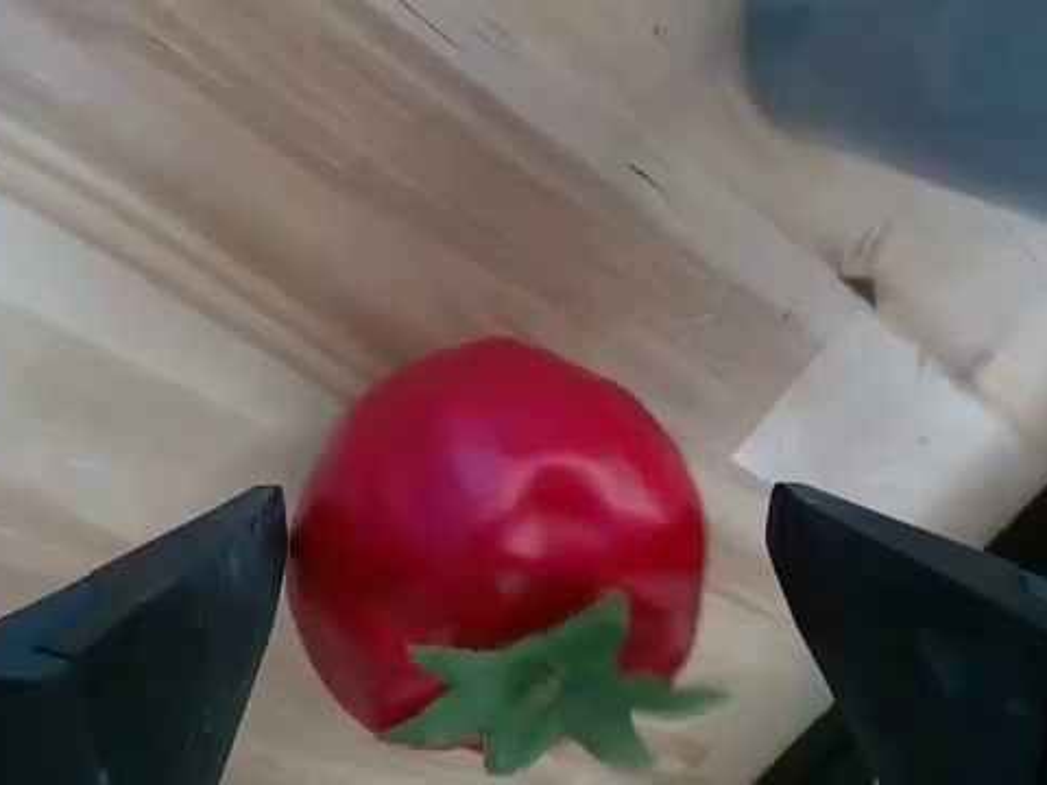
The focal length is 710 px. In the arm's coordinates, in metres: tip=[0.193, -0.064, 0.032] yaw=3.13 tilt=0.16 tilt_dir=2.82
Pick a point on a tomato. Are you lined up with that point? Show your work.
Tomato: pixel (500, 541)
Spot straight below the gripper: (541, 513)
Gap right in the image ≈ -0.008 m
Gap up in the image ≈ 0.004 m
Image right, in the arm's axes = (cos(yaw), sin(yaw)) = (cos(3.13), sin(3.13)) = (-1.000, 0.012)
Image up, in the arm's axes = (-sin(yaw), cos(yaw)) = (-0.012, -1.000)
Move = gap right · image right + gap up · image up = -0.008 · (-1.000, 0.012) + 0.004 · (-0.012, -1.000) = (0.008, -0.004) m
New position = tip + move = (0.193, -0.064) + (0.008, -0.004) = (0.201, -0.068) m
Distance to move = √(0.008² + (-0.004)²) = 0.009 m
Lined up (within 0.02 m)? 0.009 < 0.02, so yes
